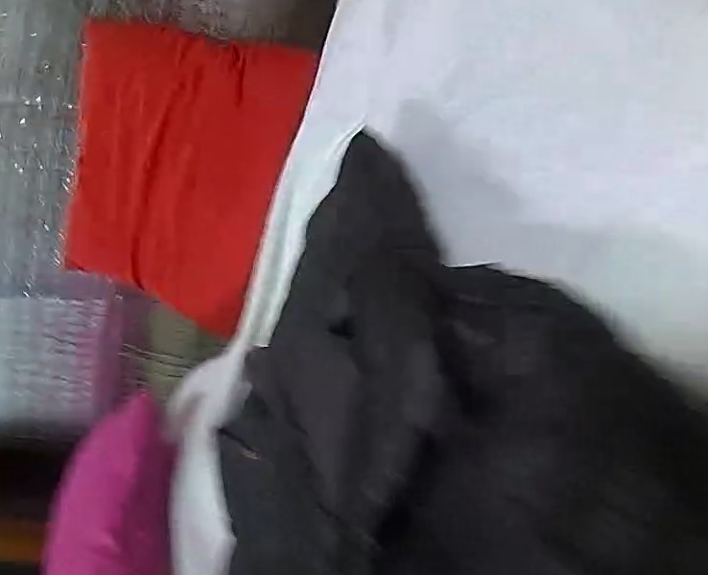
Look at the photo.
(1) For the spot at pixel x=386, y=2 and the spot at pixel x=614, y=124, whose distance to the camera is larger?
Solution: the spot at pixel x=386, y=2
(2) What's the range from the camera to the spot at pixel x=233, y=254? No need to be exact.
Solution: 704 mm
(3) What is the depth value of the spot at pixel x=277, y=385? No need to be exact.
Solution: 377 mm
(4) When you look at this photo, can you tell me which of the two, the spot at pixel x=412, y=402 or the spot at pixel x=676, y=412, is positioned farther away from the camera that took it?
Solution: the spot at pixel x=412, y=402
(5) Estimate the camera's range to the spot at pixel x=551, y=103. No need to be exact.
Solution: 232 mm
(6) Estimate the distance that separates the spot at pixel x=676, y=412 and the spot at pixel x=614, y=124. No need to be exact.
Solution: 107 mm
